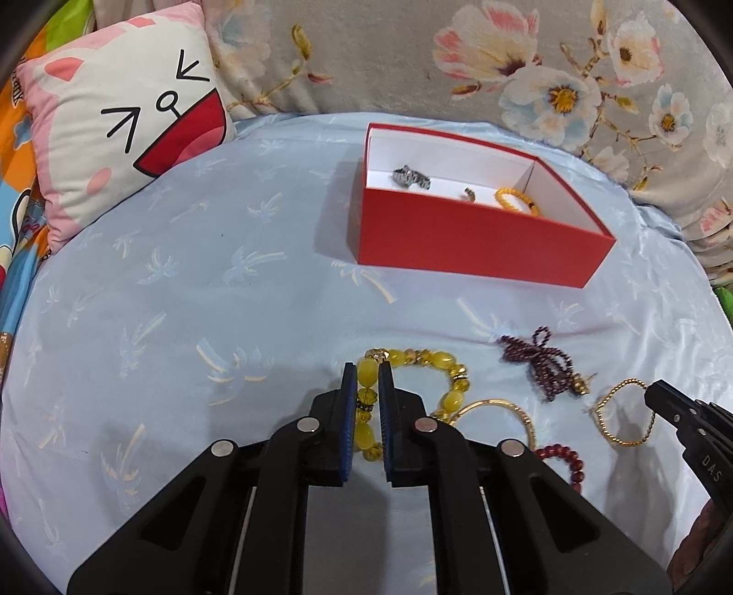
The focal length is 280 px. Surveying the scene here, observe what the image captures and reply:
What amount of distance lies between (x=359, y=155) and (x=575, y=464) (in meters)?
0.40

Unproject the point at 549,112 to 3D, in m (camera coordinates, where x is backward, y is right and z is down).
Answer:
(-0.374, 0.357, -0.361)

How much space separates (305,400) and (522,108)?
585mm

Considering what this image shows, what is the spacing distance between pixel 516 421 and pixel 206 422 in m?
0.18

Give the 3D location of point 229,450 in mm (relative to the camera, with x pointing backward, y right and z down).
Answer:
(-64, -38, 43)

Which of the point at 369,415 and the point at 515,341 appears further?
the point at 515,341

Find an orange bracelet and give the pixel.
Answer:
[516, 200]

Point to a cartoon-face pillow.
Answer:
(128, 124)

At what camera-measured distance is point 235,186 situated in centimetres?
28.8

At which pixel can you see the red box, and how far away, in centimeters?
(477, 243), 19.2 centimeters

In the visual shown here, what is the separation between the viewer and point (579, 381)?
5.93 inches

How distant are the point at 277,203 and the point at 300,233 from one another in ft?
0.20

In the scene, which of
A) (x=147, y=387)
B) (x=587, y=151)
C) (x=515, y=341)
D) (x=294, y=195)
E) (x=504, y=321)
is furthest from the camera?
(x=587, y=151)

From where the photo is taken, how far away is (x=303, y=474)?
0.06 metres

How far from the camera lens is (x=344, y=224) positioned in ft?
0.82

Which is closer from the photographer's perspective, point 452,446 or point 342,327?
point 452,446

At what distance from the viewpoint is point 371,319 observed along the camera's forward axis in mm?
182

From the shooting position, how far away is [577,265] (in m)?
0.20

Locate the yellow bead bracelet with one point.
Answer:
(440,362)

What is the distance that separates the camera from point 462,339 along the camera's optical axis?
0.582ft

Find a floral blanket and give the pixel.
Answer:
(504, 69)

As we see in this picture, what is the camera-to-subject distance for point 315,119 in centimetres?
41.5
